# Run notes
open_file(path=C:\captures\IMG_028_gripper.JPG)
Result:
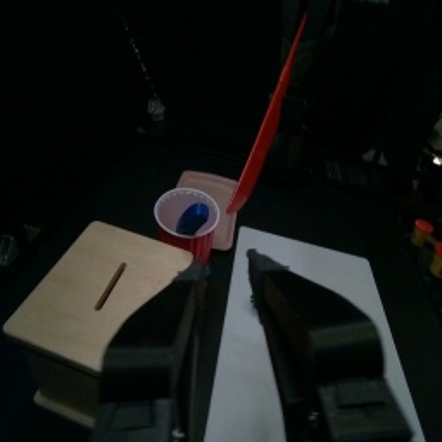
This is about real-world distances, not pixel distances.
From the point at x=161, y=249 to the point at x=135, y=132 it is 23.8 inches.
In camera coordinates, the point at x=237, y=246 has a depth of 23.1 inches.
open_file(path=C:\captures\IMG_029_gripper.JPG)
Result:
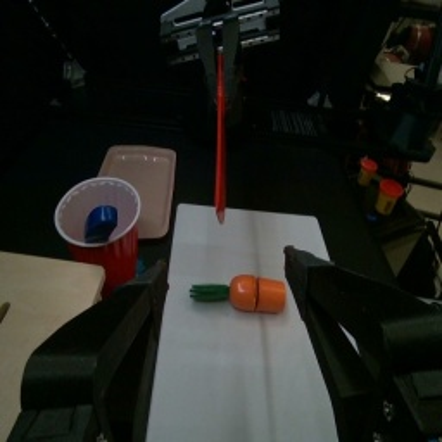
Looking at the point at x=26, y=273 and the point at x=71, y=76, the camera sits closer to the point at x=26, y=273.
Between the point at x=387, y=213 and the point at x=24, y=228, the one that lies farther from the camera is the point at x=387, y=213.
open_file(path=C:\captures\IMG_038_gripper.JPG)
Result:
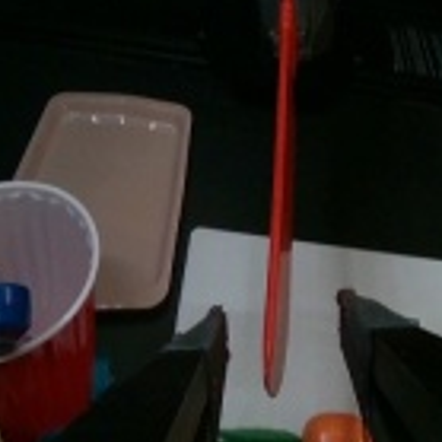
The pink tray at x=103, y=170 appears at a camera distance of 21.6 inches.
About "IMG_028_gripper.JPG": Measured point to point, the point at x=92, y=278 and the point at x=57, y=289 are 1.4 inches apart.
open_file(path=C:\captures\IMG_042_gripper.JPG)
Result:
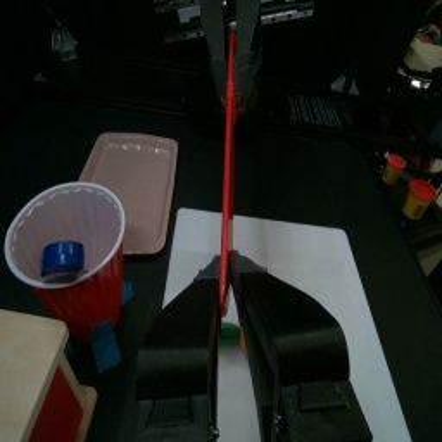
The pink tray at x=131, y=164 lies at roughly 21.1 inches from the camera.
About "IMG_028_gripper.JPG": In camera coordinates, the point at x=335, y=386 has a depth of 2.8 inches.
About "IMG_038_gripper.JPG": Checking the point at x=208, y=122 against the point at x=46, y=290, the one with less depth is the point at x=46, y=290.
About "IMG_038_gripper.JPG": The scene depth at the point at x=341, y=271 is 18.5 inches.
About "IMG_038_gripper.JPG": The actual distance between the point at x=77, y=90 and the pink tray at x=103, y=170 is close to 5.0 inches.
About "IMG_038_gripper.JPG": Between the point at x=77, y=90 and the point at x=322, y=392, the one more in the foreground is the point at x=322, y=392.
